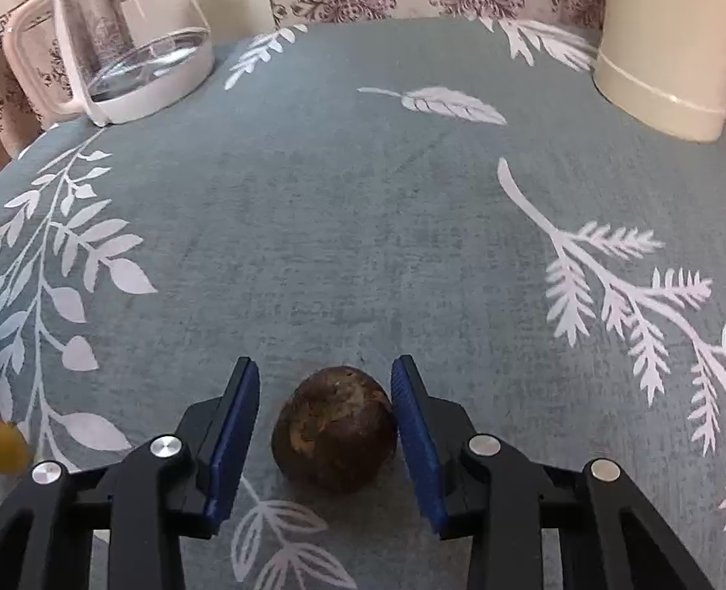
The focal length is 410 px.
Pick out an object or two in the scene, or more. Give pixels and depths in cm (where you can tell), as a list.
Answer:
- brown fruit (336, 427): 11.0 cm
- desk (363, 195): 20.8 cm
- yellow-green fruit (1, 445)

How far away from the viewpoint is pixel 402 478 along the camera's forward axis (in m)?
0.13

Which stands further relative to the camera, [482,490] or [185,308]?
[185,308]

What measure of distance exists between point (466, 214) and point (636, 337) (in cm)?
9.8

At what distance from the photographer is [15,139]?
1.700 ft

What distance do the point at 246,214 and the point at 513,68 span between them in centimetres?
24.9

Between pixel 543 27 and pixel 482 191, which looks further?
pixel 543 27

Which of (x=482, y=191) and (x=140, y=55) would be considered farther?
(x=140, y=55)

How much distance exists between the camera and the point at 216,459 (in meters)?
0.08

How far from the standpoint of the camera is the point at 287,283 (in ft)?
0.59

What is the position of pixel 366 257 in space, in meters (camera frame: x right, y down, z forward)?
(0.001, -0.017, 0.185)

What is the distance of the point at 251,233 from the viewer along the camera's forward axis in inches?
7.99

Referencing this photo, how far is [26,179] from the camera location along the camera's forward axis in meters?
0.28

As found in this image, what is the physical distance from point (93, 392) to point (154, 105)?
293 millimetres

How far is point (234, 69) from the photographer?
1.153 ft

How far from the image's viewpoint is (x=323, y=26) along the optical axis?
39.0cm

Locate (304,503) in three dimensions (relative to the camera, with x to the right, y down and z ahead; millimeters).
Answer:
(-18, 70, 124)

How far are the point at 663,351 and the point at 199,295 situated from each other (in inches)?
8.12
